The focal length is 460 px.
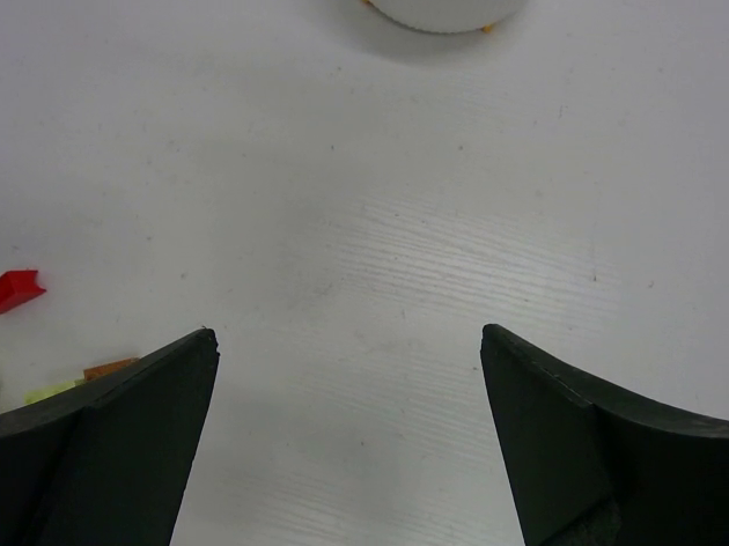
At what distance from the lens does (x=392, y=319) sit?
0.29 m

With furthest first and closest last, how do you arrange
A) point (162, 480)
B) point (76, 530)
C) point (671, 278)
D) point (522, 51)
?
point (522, 51)
point (671, 278)
point (162, 480)
point (76, 530)

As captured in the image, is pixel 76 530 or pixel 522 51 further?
pixel 522 51

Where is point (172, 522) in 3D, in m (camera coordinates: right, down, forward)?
(-0.048, 0.063, 0.114)

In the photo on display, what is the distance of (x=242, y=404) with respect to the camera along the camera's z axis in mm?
288

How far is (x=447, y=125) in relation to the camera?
0.32m

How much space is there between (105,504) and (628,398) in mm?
101

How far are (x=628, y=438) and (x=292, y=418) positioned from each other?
0.806 feet

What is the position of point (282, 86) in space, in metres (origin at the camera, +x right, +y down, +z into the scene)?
(-0.057, -0.130, 0.319)

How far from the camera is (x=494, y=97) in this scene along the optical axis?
31.8cm

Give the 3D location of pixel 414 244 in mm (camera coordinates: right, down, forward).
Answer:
(33, -19, 303)

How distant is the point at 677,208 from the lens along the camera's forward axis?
1.007 feet

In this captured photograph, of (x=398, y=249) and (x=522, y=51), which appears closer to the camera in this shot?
(x=398, y=249)

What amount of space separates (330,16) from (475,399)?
283mm

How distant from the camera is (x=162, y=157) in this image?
0.31m

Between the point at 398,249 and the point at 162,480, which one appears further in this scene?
the point at 398,249

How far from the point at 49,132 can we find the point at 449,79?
28.1 cm

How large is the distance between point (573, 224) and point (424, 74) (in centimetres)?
14.6

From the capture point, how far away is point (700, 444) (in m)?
0.05

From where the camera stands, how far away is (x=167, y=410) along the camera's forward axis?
0.364ft

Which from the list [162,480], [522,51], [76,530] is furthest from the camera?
[522,51]

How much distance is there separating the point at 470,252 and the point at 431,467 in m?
0.14

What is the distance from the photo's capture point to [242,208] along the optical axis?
306 mm
